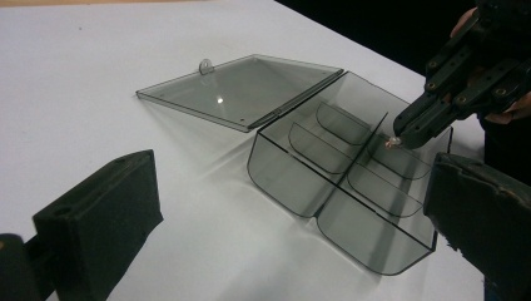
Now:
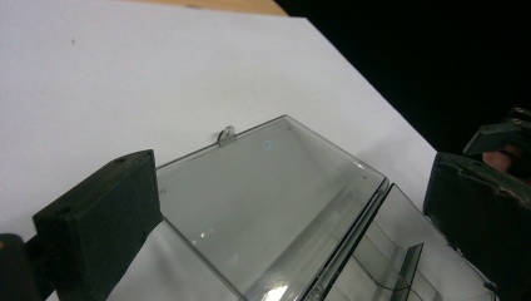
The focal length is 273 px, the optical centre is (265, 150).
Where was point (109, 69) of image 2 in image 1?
[108, 39]
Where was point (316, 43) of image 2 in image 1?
[279, 10]
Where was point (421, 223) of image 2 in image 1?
[379, 95]
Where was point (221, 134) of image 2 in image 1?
[200, 65]
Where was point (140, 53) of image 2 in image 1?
[129, 28]
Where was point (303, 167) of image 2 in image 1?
[275, 83]
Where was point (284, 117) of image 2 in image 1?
[254, 55]
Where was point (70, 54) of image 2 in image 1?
[78, 33]
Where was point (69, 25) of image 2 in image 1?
[73, 18]
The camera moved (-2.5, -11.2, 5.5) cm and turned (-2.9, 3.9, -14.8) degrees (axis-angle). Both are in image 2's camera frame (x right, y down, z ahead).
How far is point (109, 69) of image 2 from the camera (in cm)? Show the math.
In image 1: (108, 39)
Lens distortion: small
Corrected for the turn = (108, 39) rotated by (2.9, -3.9, 14.8) degrees = (116, -24)
Shift in y = -24 - 69 = -93 px
Pixels from centre = -24 - 150 = -174 px
Depth = (focal length * move down - pixels from centre * move ahead) / shift = (273 * (-11.2) - (-174) * 5.5) / (-93) = (-3057.6 - (-957)) / (-93) = -2100.6 / (-93) = 22.6 cm
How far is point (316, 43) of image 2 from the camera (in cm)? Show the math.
In image 1: (279, 10)
Lens distortion: small
Corrected for the turn = (279, 10) rotated by (2.9, -3.9, 14.8) degrees = (299, -1)
Shift in y = -1 - 43 = -44 px
Pixels from centre = -1 - 150 = -151 px
Depth = (focal length * move down - pixels from centre * move ahead) / shift = (273 * (-11.2) - (-151) * 5.5) / (-44) = (-3057.6 - (-830.5)) / (-44) = -2227.1 / (-44) = 50.6 cm
